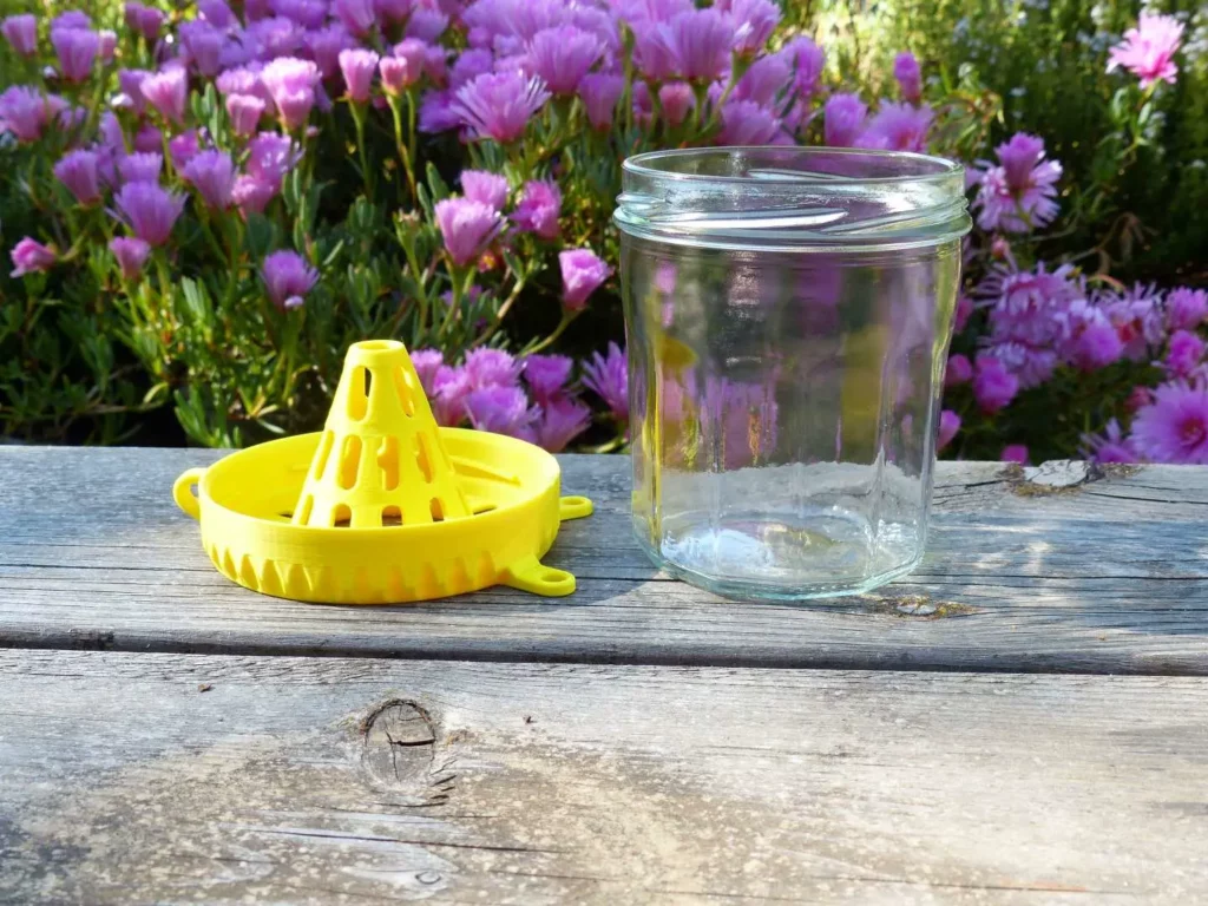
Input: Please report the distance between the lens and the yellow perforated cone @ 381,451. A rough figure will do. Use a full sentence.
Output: The estimated depth of the yellow perforated cone @ 381,451 from the camera is 46 centimetres.
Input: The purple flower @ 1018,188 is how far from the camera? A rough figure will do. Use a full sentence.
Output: From where the picture was taken, the purple flower @ 1018,188 is about 78 centimetres away.
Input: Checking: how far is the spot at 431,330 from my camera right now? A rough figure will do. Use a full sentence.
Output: The range from the camera to the spot at 431,330 is 65 centimetres.
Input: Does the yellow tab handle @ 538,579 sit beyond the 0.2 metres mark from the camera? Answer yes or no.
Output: yes
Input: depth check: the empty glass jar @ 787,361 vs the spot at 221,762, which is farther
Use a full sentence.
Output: In terms of distance to the camera, between the empty glass jar @ 787,361 and the spot at 221,762 the larger belongs to the empty glass jar @ 787,361.
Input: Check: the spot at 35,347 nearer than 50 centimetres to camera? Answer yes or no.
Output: no
